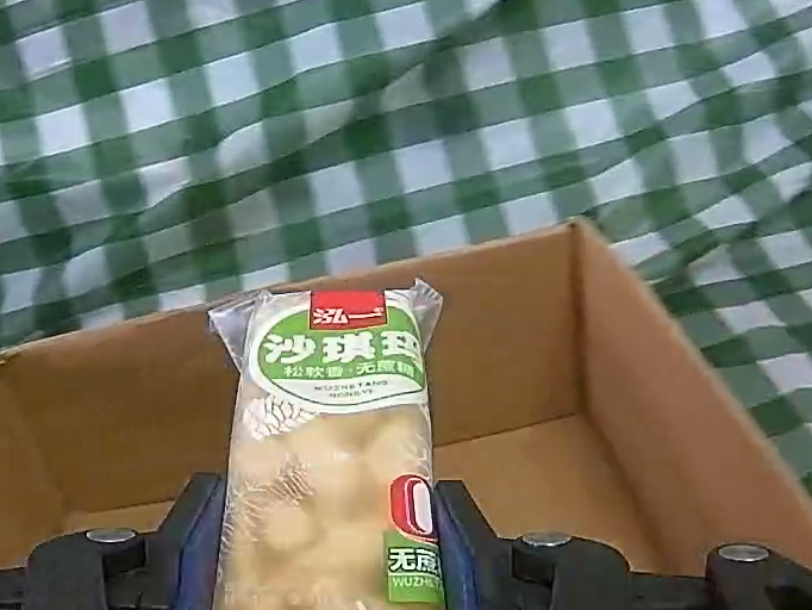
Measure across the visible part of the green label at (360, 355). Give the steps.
Real size ≈ 3.0 cm
Endpoints: (250, 359), (421, 354)
Size in the image = √((421 − 250)² + (359 − 354)²) = 171 px
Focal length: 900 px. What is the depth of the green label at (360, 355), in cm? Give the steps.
Depth = focal length × real size / size in the image = 900 × 3.0 / 171 = 15.8 cm
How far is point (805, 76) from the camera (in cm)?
55.8
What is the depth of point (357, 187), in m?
0.617
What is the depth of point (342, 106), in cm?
58.5
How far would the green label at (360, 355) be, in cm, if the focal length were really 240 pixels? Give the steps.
Depth = focal length × real size / size in the image = 240 × 3.0 / 171 = 4.2 cm
